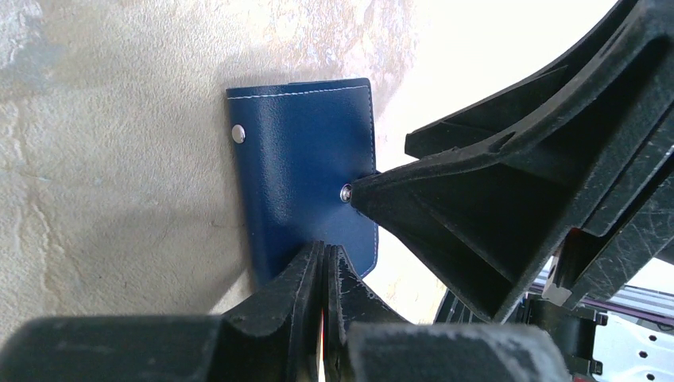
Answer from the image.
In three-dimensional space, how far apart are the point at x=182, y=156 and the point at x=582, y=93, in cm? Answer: 11.7
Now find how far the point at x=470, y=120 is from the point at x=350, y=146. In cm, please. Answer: 6.3
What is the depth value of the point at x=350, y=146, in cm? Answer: 16.3
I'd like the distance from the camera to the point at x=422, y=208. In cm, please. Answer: 13.5
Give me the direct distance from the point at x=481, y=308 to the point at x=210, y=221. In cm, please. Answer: 10.4
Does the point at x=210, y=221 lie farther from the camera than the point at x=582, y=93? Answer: yes
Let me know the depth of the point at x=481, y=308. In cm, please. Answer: 12.1
